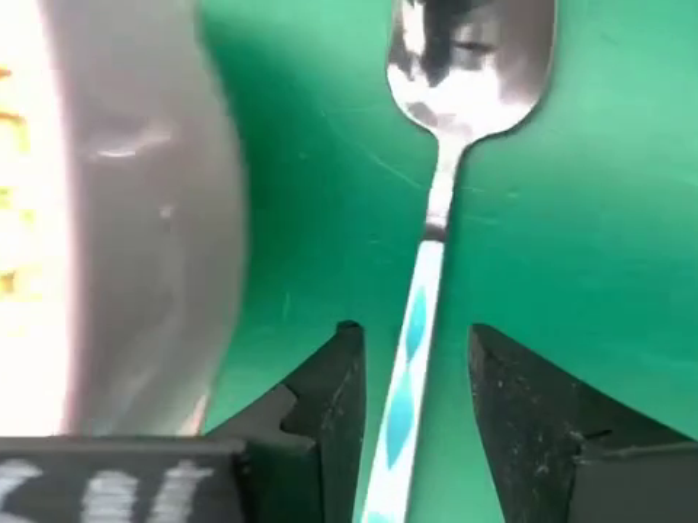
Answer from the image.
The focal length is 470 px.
- Is the spoon still farther away than 2.1 centimeters along the line the tool tip is pointing?
- yes
- The spoon left of the gripper?
- no
